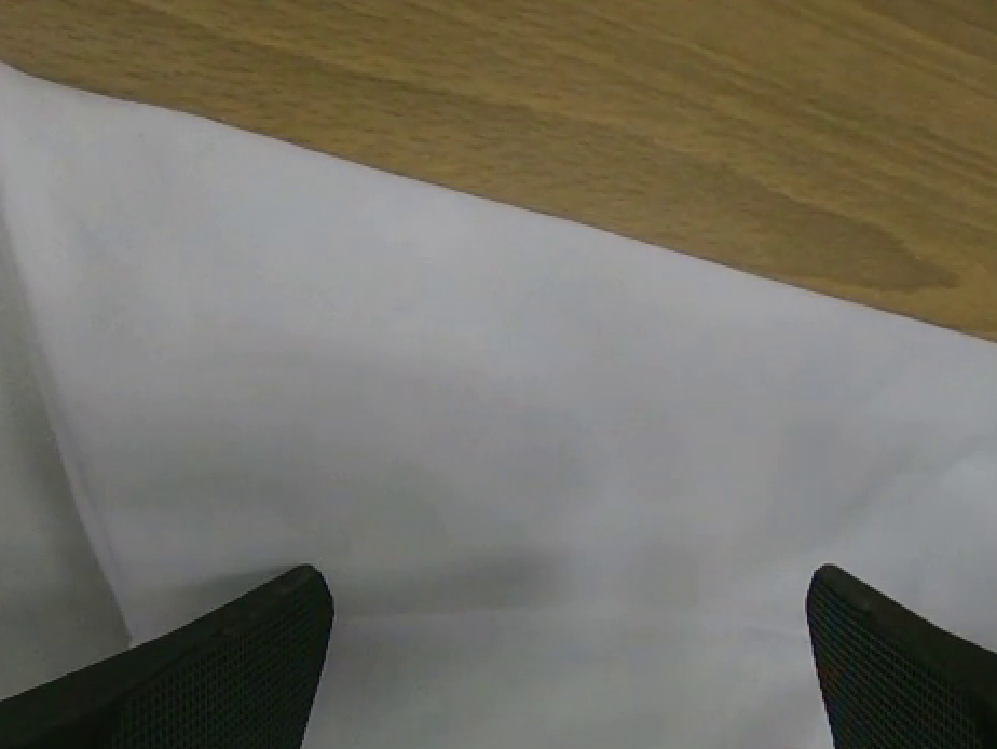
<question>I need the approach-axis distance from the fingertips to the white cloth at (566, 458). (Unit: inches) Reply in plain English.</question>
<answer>In the gripper's forward direction, the gap from the tips to the white cloth at (566, 458) measures 1.8 in.</answer>
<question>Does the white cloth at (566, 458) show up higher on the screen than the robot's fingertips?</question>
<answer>Yes.</answer>
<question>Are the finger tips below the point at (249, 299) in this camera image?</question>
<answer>Yes.</answer>
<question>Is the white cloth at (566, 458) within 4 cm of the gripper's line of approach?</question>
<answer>Yes.</answer>
